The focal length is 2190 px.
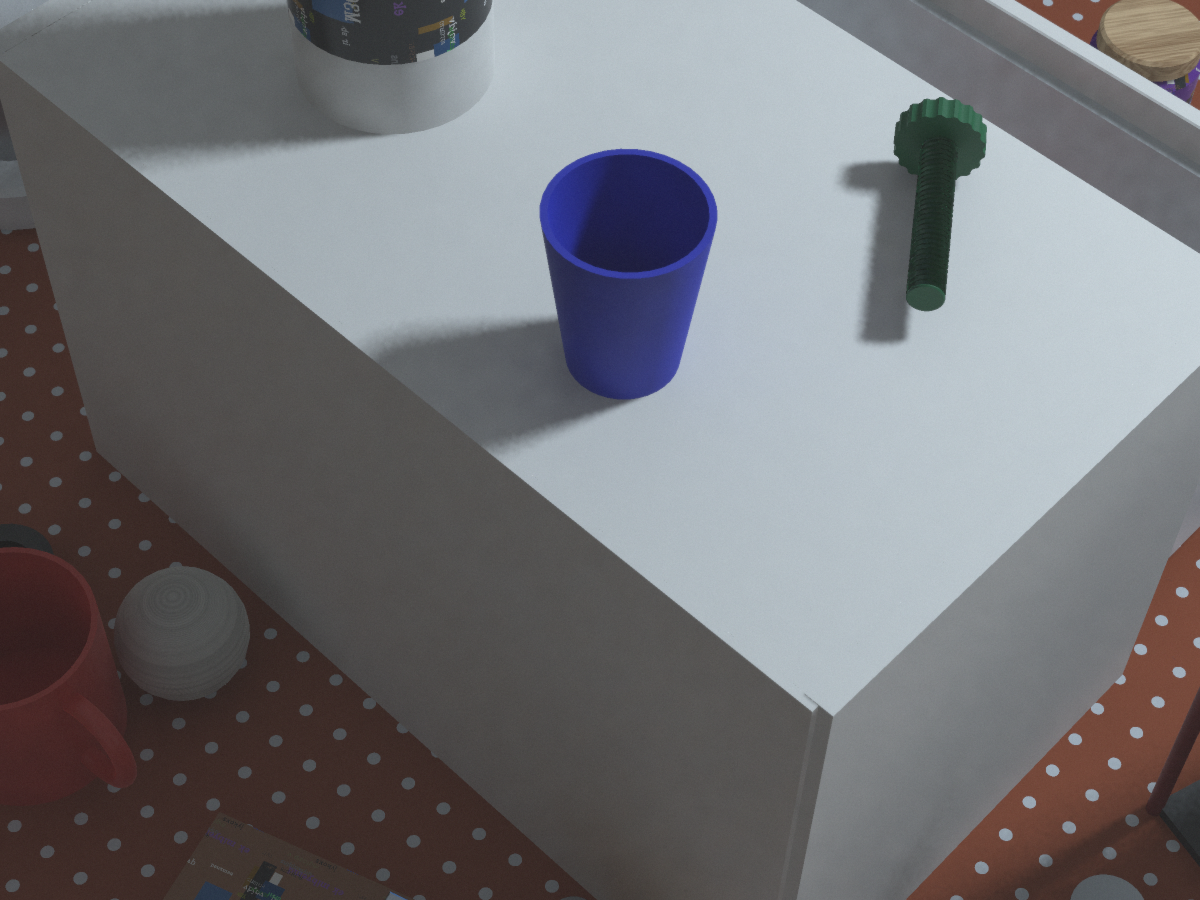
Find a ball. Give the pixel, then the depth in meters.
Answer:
(181,633), 1.058 meters

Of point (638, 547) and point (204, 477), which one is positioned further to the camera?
point (204, 477)

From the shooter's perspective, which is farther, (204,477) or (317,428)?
(204,477)

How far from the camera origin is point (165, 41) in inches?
38.29

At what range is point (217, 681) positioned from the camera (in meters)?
1.076

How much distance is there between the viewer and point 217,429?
1040 millimetres

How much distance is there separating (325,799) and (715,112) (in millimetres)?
388

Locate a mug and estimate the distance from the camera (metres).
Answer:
(71, 708), 1.013 metres

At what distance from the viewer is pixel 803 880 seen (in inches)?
34.39

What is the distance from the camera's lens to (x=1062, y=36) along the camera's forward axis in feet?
3.983

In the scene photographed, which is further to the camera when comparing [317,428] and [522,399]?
[317,428]

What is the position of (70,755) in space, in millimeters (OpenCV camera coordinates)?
(-254, 146, 1049)

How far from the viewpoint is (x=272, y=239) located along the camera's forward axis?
2.957 feet

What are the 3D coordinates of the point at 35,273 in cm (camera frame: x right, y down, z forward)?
(-33.0, -10.3, 127.8)

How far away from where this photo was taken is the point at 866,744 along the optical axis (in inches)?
32.44

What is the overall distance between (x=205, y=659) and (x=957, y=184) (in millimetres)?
427

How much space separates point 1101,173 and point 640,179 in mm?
490

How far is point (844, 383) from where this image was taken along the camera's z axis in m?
0.860

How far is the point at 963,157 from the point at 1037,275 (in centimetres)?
6.0
